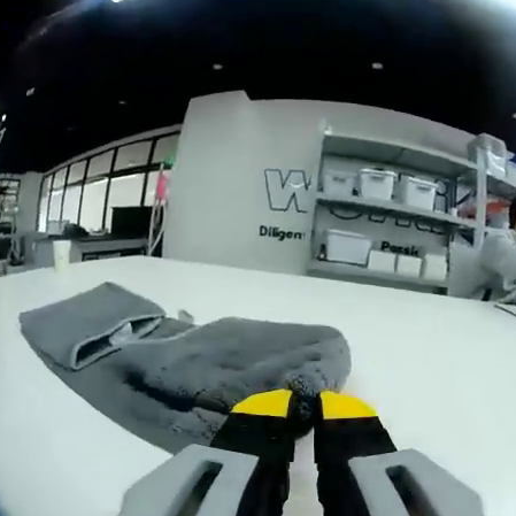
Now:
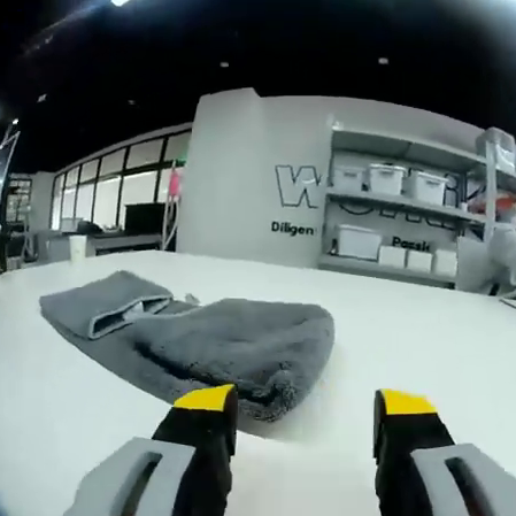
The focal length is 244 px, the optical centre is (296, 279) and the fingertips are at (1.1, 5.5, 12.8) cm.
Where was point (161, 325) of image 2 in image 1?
[154, 350]
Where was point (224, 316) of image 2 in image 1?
[226, 337]
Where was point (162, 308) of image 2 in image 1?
[153, 329]
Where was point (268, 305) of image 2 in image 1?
[274, 325]
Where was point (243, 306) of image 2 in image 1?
[245, 325]
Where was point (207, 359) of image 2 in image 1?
[214, 385]
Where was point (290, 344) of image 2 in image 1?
[303, 365]
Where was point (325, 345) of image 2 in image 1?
[341, 365]
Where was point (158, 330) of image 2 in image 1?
[151, 357]
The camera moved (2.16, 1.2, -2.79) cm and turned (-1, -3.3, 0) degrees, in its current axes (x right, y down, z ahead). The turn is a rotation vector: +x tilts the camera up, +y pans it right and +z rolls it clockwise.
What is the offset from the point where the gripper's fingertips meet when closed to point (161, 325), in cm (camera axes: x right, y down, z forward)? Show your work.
Same point in image 1: (154, 350)
Lens distortion: too large to triangulate
Estimated depth ≈ 20.1 cm
Right of the camera ≈ -12.7 cm
Down from the camera ≈ 4.3 cm
Offset = (right, down, depth) - fingertips = (-12.7, 4.3, 20.1) - (1.1, 5.5, 12.8) = (-13.8, -1.2, 7.3) cm
Would closing now pinch that exact spot? no
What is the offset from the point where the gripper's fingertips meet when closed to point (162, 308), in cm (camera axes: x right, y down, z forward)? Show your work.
Same point in image 1: (153, 329)
Lens distortion: too large to triangulate
Estimated depth ≈ 28.4 cm
Right of the camera ≈ -17.7 cm
Down from the camera ≈ 3.8 cm
Offset = (right, down, depth) - fingertips = (-17.7, 3.8, 28.4) - (1.1, 5.5, 12.8) = (-18.8, -1.7, 15.6) cm
Would closing now pinch that exact spot? no
